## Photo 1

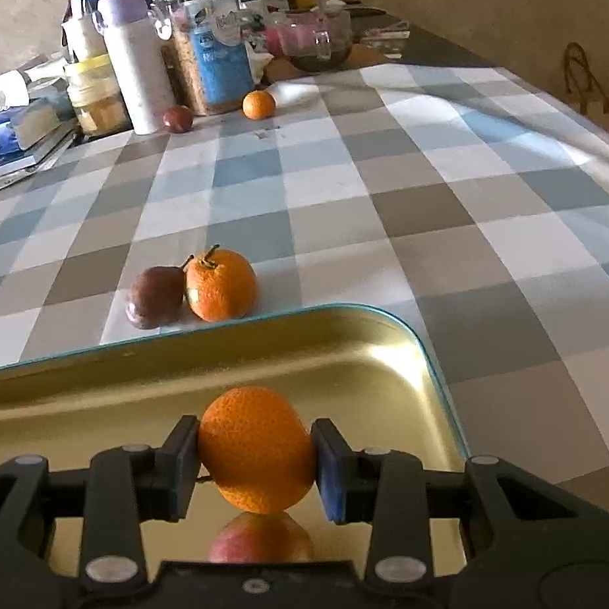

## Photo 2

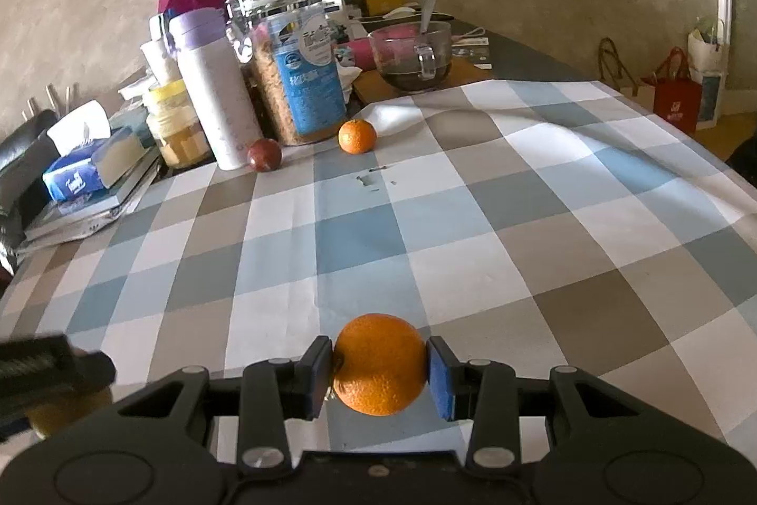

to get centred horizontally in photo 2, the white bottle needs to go right.
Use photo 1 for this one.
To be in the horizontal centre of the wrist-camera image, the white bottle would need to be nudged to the right.
